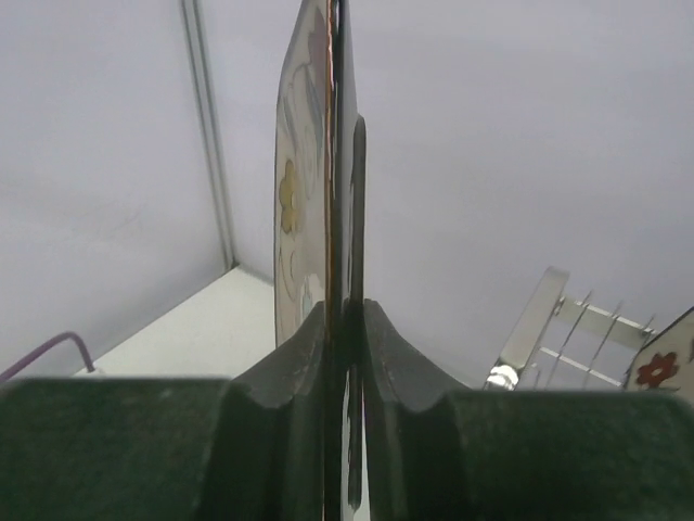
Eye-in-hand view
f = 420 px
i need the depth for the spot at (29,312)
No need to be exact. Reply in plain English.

The depth is 723 mm.

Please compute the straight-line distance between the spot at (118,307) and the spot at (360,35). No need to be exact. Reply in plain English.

About 696 mm.

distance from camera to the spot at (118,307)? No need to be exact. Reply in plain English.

About 867 mm.

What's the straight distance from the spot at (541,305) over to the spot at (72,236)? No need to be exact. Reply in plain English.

~755 mm

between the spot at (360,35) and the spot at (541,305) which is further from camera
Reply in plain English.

The spot at (360,35) is more distant.

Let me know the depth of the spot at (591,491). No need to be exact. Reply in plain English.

It's roughly 29 mm from the lens.

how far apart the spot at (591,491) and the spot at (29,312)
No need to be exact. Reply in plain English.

Roughly 898 mm.

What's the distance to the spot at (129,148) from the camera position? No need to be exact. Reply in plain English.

Estimated at 762 mm.

